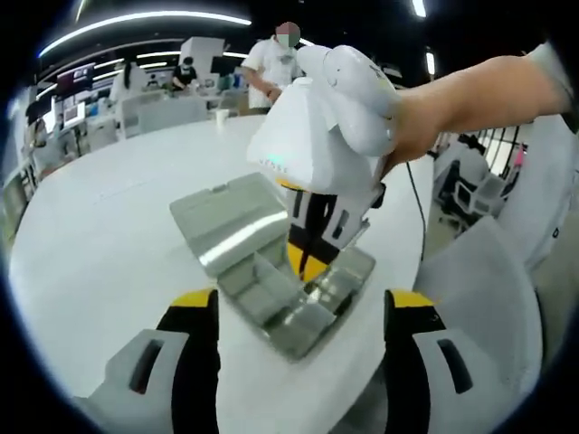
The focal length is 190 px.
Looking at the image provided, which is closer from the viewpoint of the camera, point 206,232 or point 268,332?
point 268,332

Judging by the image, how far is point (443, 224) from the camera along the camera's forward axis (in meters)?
2.01

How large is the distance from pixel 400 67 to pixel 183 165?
5235mm

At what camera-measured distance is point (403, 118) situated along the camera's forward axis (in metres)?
0.11

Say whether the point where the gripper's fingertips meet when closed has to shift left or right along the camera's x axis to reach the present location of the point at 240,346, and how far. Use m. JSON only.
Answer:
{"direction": "left", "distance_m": 0.059}

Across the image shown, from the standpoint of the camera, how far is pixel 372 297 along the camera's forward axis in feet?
0.78

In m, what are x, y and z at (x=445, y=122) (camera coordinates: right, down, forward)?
(0.126, -0.075, 0.115)

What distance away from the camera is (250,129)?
86.6 cm

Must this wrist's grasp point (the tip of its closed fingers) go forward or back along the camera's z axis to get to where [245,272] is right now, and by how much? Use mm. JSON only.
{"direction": "forward", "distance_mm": 86}

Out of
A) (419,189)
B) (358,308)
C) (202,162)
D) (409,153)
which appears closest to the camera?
(409,153)

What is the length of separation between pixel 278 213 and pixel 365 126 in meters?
0.23

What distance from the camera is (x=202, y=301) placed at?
0.09m

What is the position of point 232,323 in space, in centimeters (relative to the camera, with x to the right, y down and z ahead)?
(-7.4, 12.7, 18.0)

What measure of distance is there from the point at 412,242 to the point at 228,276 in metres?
0.35

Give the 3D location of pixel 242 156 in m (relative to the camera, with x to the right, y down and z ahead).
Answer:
(-0.172, -0.165, 0.562)

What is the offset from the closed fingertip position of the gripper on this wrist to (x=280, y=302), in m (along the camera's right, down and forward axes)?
(-0.019, 0.062, 0.091)

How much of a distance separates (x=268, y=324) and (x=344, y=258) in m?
0.14

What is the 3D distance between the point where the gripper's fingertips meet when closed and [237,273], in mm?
100

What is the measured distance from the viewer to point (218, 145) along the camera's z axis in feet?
2.06

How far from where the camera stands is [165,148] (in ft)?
1.84

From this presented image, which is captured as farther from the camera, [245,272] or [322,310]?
[245,272]

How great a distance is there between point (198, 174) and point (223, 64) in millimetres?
3494

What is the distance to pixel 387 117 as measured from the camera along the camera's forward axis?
0.211 ft

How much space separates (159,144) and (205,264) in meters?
0.69

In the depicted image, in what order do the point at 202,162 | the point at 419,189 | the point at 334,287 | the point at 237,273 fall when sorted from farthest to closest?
the point at 419,189, the point at 202,162, the point at 334,287, the point at 237,273

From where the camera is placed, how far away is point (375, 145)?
0.216 feet
